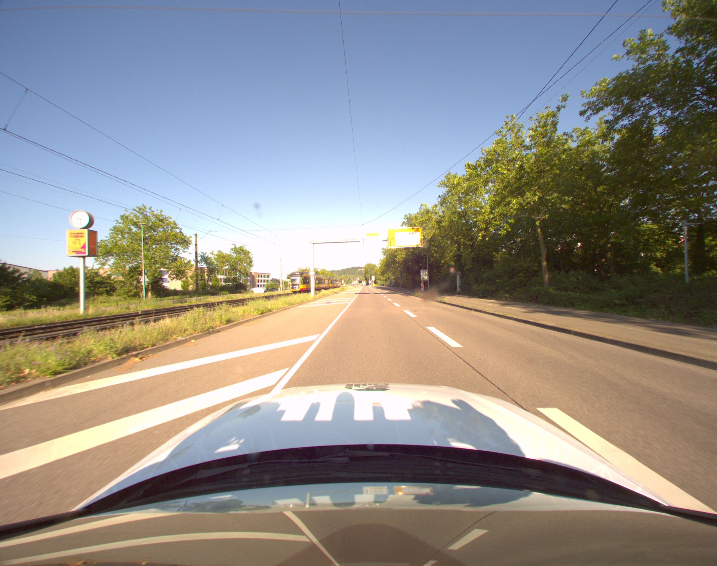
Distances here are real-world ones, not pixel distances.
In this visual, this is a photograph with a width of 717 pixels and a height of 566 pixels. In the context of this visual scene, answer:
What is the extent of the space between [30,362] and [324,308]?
42.6 ft

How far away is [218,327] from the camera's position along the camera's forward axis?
8810 millimetres

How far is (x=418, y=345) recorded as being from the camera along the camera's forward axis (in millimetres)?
6445

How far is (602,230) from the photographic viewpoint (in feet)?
84.7

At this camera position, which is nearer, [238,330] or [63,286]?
[238,330]

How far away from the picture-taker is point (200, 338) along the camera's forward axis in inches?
299

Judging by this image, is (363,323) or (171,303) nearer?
(363,323)

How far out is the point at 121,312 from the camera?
15.0m

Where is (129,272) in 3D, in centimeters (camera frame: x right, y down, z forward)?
(-3277, -120, 3760)

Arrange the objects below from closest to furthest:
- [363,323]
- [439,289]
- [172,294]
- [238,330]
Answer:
[238,330], [363,323], [439,289], [172,294]

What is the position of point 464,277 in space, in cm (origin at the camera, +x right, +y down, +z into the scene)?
(1089, -48, 2905)

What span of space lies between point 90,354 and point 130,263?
4531 centimetres

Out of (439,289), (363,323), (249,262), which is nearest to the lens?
(363,323)

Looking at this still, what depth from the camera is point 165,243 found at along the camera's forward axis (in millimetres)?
39605

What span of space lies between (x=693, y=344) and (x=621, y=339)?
1111 millimetres

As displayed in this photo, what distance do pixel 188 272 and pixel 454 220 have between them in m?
39.0

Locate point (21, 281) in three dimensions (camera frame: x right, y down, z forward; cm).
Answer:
(-3906, -1, 3066)

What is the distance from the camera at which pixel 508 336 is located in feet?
24.5

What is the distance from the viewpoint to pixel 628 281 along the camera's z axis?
12034mm

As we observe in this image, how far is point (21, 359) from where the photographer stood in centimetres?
430

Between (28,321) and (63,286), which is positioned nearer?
(28,321)

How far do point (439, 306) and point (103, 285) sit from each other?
162 feet

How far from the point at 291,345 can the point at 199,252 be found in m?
55.6
